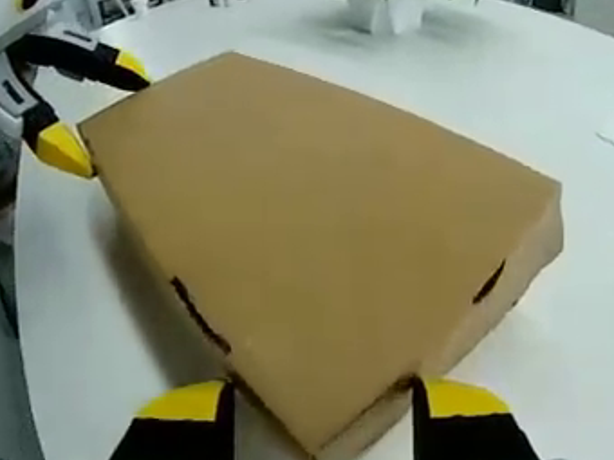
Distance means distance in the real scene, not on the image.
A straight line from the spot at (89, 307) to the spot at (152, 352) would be 7.3 centimetres long.
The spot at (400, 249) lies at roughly 12.9 centimetres from the camera.
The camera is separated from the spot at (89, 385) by 20.0 centimetres.
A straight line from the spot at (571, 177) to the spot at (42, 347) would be 45.8 centimetres long.
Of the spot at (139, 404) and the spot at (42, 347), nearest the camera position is the spot at (139, 404).
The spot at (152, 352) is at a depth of 21.6 centimetres.
